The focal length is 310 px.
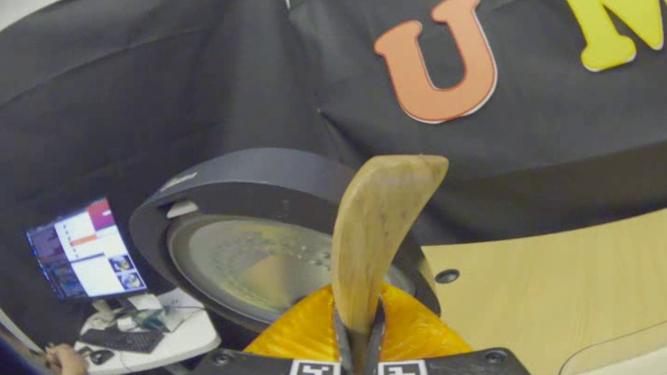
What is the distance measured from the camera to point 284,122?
40.63 inches

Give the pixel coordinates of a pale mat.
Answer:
[630, 374]

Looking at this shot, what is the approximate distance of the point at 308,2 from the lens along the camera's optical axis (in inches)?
36.90

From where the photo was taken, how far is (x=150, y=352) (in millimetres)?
539

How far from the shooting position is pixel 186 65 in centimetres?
89.4

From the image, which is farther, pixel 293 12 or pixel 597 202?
pixel 293 12

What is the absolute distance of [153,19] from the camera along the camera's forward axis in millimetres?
806

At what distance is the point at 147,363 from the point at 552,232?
3.379ft

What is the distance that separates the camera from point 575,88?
0.44m

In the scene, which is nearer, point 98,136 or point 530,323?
point 530,323

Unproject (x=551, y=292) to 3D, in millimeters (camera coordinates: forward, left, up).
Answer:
(392, -356, -207)

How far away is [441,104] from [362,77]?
0.29 meters

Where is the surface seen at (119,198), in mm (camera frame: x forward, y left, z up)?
(941, 796, -61)

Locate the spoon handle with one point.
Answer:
[377, 224]

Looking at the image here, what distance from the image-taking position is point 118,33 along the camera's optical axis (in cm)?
78.6

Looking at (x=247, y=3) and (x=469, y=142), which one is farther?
(x=247, y=3)

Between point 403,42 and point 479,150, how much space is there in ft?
1.24

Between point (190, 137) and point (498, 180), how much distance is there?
3.009ft

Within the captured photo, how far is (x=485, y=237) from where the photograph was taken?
77.9cm
